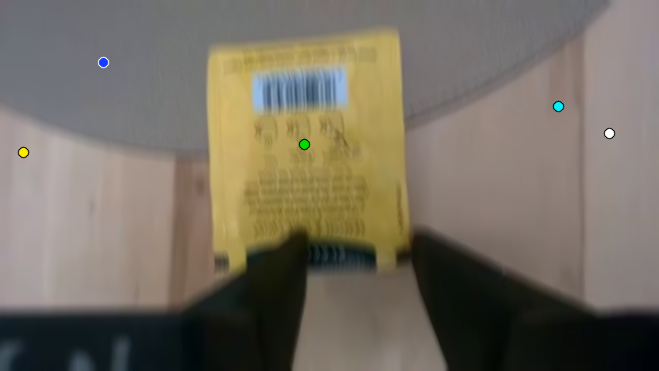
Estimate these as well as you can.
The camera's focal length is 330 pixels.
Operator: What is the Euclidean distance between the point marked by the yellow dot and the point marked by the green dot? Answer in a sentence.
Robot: They're about 9.9cm apart.
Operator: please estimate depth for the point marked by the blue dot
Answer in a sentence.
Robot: The camera is 11.3cm from the point marked by the blue dot.
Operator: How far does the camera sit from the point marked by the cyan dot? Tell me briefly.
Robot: Estimated at 10.4cm.
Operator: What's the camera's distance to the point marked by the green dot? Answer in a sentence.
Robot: The depth is 10.1cm.
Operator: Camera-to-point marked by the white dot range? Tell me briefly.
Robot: Roughly 10.3cm from the viewpoint.
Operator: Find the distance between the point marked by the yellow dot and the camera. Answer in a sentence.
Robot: That's 11.4cm.
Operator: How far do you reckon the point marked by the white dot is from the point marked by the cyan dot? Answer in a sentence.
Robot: They're about 1.7cm apart.
